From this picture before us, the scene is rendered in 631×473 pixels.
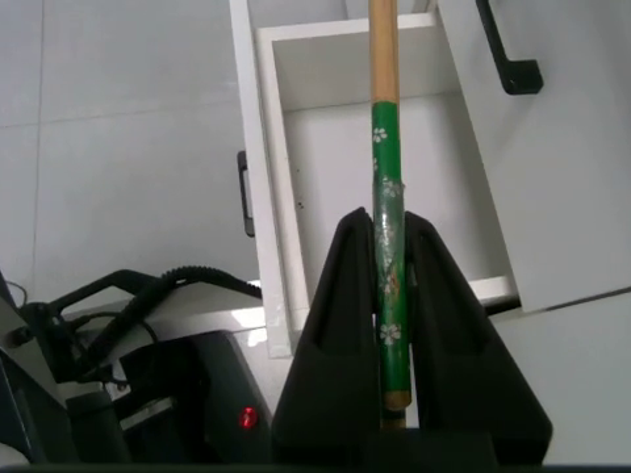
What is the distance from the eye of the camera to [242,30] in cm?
40.8

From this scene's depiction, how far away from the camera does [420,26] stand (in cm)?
46.9

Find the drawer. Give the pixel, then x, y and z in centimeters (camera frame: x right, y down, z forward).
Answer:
(281,197), at (-3.1, -3.6, 40.9)

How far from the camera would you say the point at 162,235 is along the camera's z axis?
931mm

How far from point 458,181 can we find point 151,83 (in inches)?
31.13

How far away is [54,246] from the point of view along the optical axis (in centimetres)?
95.2

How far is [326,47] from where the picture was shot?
0.484 meters

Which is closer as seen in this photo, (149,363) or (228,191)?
(149,363)

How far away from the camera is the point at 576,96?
230mm

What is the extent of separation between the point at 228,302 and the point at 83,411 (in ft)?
1.263

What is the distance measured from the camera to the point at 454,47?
38.6 centimetres

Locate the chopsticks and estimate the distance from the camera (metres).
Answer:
(381, 157), 0.114 metres

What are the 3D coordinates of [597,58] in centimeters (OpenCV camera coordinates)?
(14.6, -9.3, 20.8)

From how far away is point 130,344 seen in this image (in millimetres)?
660

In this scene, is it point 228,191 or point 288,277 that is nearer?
point 288,277

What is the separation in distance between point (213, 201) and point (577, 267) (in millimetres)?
783

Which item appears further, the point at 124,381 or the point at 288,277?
the point at 124,381

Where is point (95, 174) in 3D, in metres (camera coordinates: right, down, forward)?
(-0.478, -0.136, 0.980)

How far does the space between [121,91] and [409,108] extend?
750 mm
